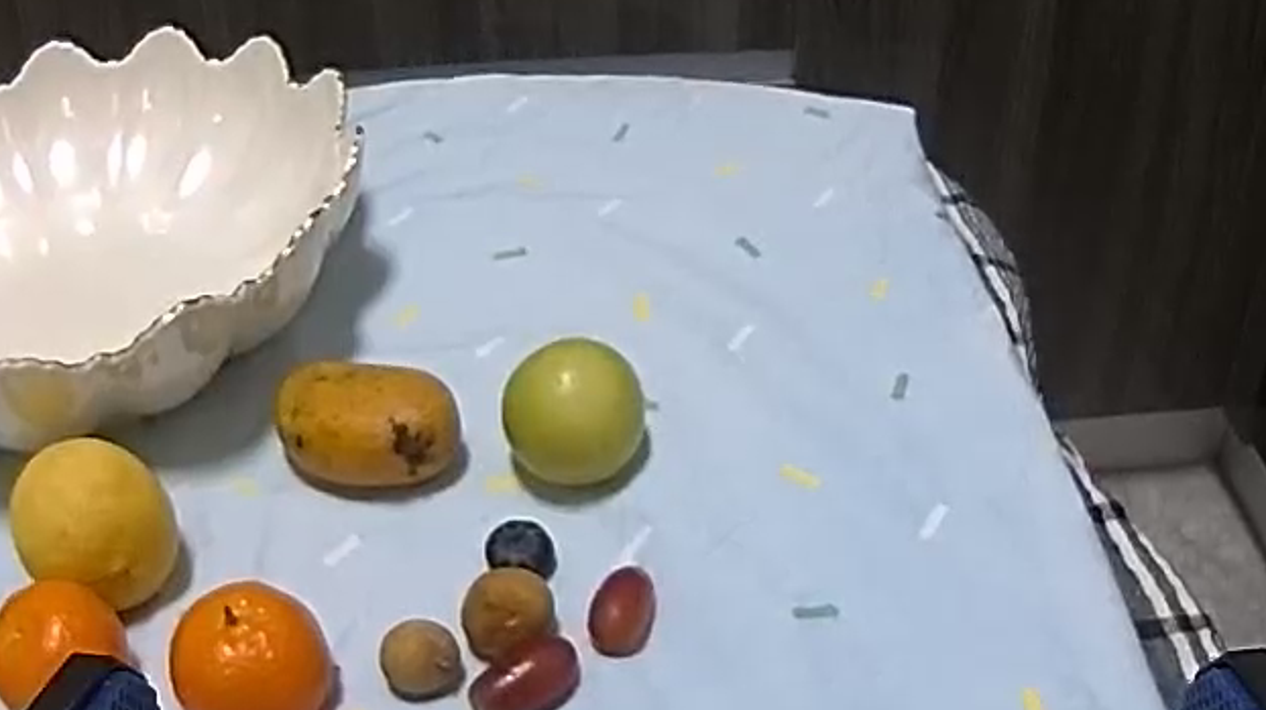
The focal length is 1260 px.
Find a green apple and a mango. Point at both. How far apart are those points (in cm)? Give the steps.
Green apple: pixel (574, 409), depth ≈ 39.8 cm
Mango: pixel (371, 426), depth ≈ 39.9 cm
Offset across the image ≈ 6.7 cm
Depth offset = 39.9 - 39.8 = 0.1 cm
Total distance = sqrt(offset across the image^2 + depth offset^2) = sqrt(6.7^2 + 0.1^2) = 6.7 cm
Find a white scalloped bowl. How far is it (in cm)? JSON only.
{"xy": [41, 222], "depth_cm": 55.1}
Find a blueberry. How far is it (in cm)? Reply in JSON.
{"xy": [524, 548], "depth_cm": 38.1}
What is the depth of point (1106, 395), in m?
1.008
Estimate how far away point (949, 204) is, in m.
0.547
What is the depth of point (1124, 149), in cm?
87.0
